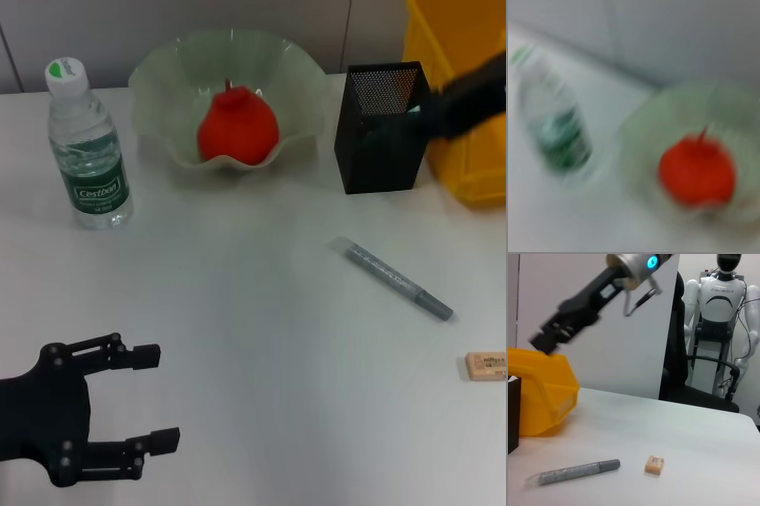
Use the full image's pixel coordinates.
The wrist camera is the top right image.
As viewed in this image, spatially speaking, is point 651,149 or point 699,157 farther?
point 651,149

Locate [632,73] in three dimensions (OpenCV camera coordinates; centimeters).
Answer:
(-0.2, -8.8, 60.6)

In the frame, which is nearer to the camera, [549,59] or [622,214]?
[622,214]

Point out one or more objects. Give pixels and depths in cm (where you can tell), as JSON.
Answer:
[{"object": "orange", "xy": [698, 171], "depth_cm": 36.5}, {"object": "tabletop", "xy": [519, 225], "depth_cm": 40.8}, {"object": "clear bottle", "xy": [554, 128]}]

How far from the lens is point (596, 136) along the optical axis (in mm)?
500

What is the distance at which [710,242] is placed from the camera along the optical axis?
0.365 meters

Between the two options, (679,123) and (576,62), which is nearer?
(679,123)

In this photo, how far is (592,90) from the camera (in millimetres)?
582

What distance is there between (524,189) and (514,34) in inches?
16.58

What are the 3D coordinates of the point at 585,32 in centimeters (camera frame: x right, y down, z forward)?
(-8.2, -15.7, 61.2)

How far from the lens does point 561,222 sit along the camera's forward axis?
15.91 inches

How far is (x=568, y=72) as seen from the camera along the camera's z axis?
0.626m

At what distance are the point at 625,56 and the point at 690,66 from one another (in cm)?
12.7

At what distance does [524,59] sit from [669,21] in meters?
0.215

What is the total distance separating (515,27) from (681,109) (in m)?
0.451

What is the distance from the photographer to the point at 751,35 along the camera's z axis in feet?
1.334

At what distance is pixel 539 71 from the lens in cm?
33.5

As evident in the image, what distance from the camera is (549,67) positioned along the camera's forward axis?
63.7cm
